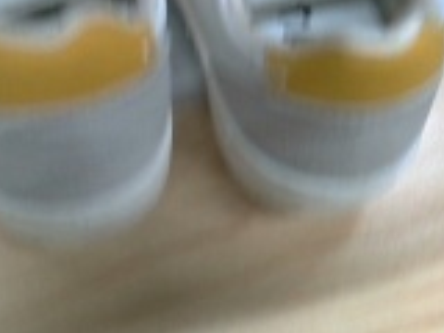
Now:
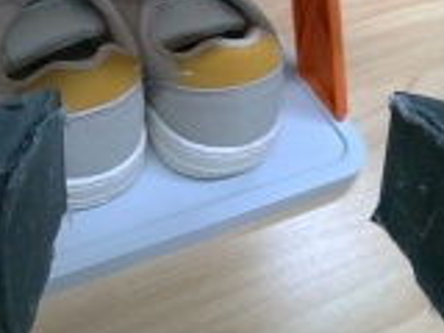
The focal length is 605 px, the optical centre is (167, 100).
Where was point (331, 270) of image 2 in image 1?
hidden
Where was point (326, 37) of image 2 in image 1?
out of view
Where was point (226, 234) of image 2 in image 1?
hidden
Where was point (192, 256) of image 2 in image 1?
hidden
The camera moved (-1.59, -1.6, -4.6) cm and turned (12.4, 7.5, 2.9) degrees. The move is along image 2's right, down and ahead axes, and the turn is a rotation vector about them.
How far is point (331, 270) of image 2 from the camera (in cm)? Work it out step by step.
Match in image 1: hidden, so can't triangulate
Depth: about 25.8 cm
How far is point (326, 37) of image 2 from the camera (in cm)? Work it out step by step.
Match in image 1: out of view, so can't triangulate
Depth: about 29.6 cm
